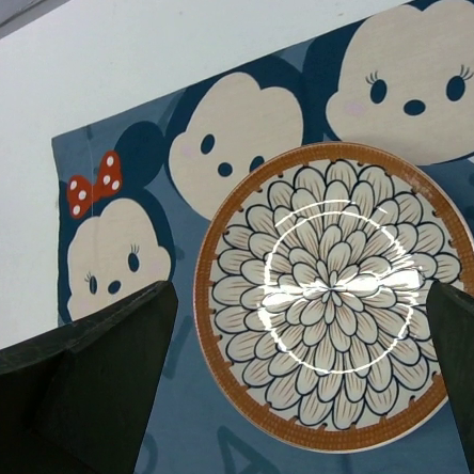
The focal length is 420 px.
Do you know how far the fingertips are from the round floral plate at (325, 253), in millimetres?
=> 163
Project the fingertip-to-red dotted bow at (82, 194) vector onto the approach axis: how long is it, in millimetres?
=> 235
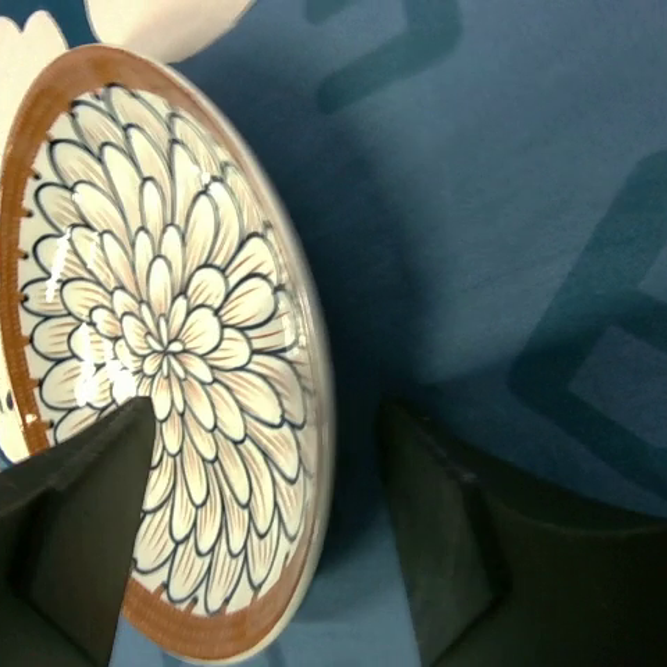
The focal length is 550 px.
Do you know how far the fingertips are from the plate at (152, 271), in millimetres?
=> 83
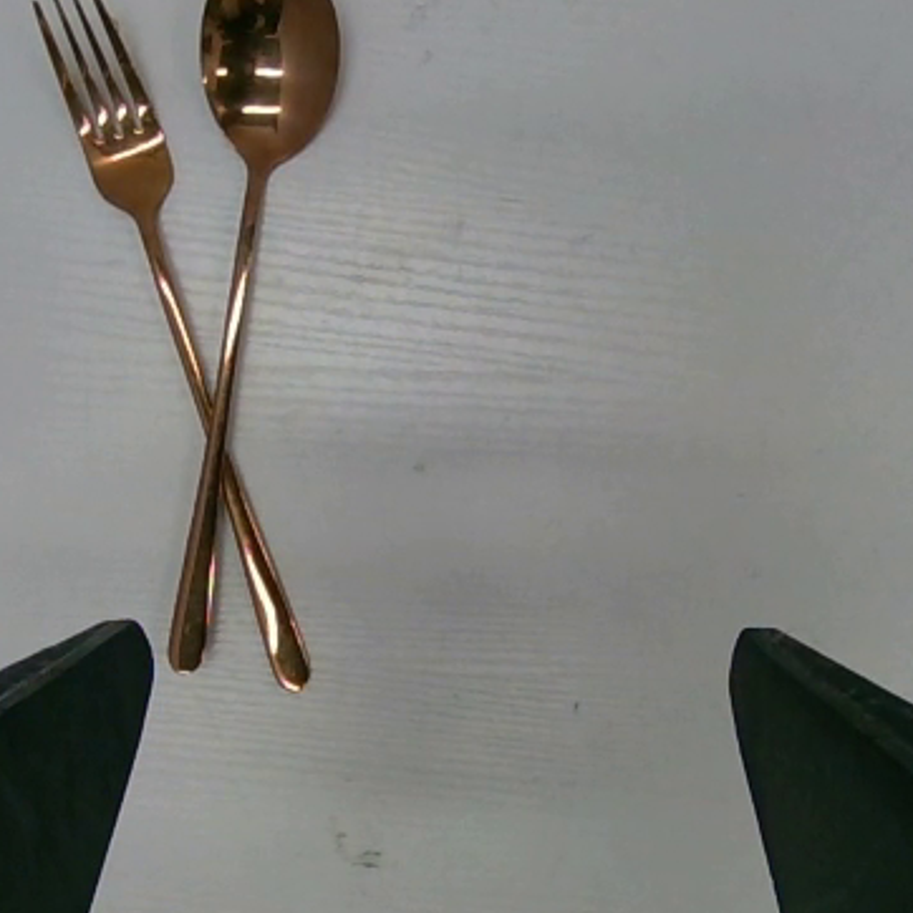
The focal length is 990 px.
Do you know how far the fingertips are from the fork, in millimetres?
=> 217
